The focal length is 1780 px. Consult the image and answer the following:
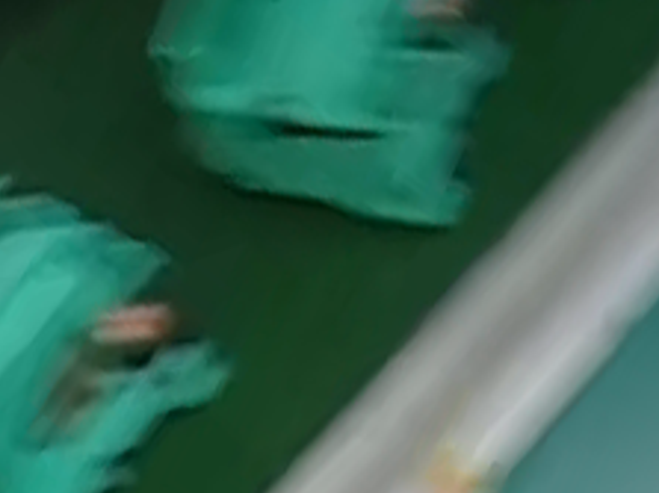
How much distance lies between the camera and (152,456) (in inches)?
18.02

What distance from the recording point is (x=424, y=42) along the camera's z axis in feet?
1.692

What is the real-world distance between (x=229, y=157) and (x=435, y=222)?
2.37 inches

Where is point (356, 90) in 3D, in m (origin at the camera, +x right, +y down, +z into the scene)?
(0.007, -0.043, 0.493)

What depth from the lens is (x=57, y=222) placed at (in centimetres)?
45.6

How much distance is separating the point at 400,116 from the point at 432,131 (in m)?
0.011

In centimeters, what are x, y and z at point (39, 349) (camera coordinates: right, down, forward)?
(-7.0, 2.5, 42.9)

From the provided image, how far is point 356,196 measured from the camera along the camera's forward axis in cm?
49.1

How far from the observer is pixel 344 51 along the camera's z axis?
1.653 ft

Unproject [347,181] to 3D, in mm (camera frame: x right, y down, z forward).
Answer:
(5, -18, 486)

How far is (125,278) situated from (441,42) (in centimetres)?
12.1

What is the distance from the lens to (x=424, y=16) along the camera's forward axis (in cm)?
51.2

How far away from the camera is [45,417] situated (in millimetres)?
430

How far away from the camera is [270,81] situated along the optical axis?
1.603 feet

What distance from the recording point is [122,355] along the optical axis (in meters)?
0.447
